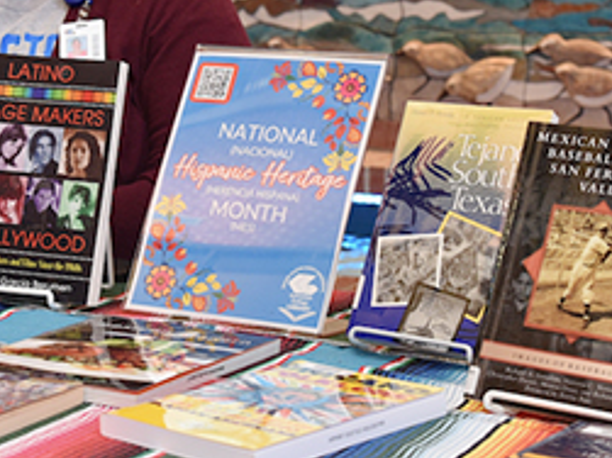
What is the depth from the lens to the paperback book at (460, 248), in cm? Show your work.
Opposite edges: (483, 106), (418, 355)
Physical size across the line of sight: about 27.1 cm
Size in the image = sqrt((483 - 418)^2 + (355 - 106)^2) = 257 px
Focal length: about 1310 px
Depth = focal length * physical size / size in the image = 1310 * 27.1 / 257 = 138.1 cm
